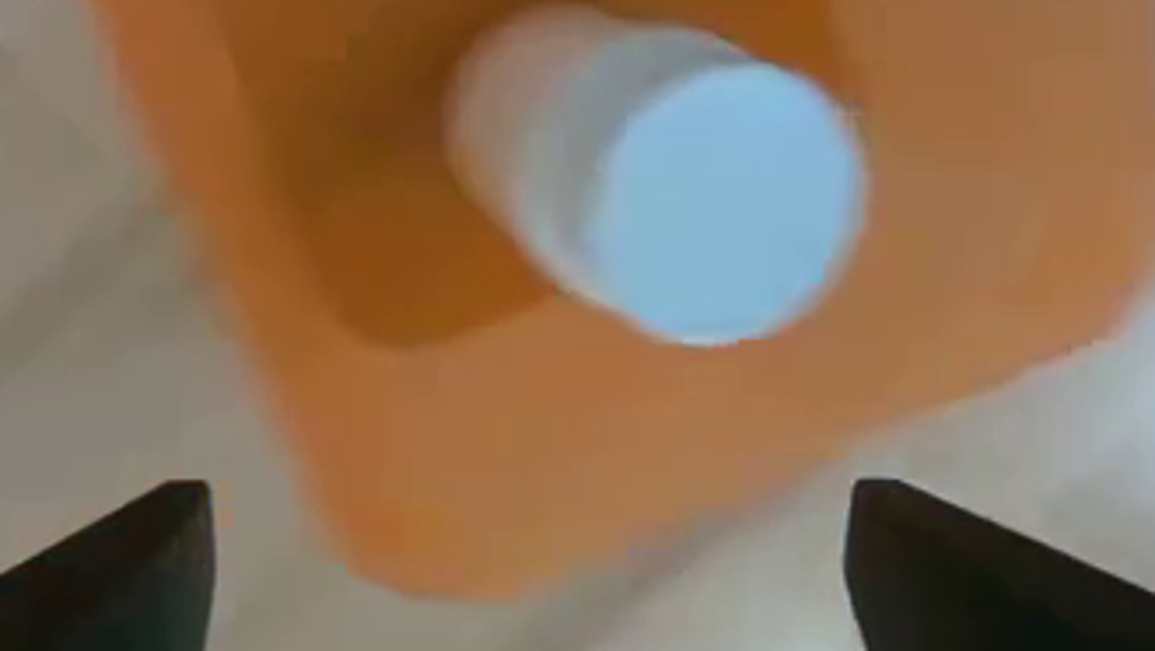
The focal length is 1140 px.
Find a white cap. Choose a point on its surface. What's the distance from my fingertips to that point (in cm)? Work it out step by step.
Where the fingertips would meet: at (557, 540), depth ≈ 10.9 cm
White cap: at (656, 155), depth ≈ 13.4 cm
Forward = object depth - fingertip depth = 13.4 - 10.9 = 2.5 cm
Right of the fingertips ≈ 1.4 cm
Down from the fingertips ≈ -4.1 cm
Distance = sqrt(forward^2 + right^2 + down^2) = sqrt(2.5^2 + 1.4^2 + (-4.1)^2) = 5.0 cm
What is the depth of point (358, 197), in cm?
20.3
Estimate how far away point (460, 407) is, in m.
0.221
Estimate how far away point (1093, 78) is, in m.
0.225
